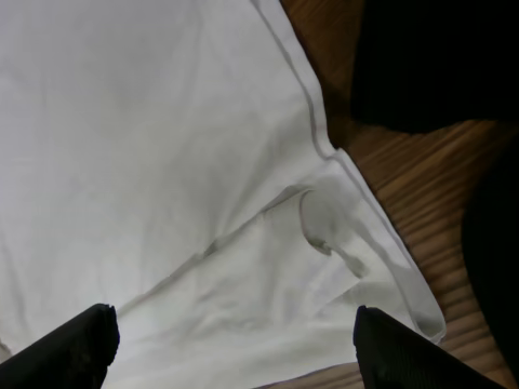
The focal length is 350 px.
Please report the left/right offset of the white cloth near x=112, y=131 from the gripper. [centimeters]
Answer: I'd say 7.9 centimeters to the left.
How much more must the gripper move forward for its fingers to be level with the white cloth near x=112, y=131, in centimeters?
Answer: About 14.7 centimeters along the axis.
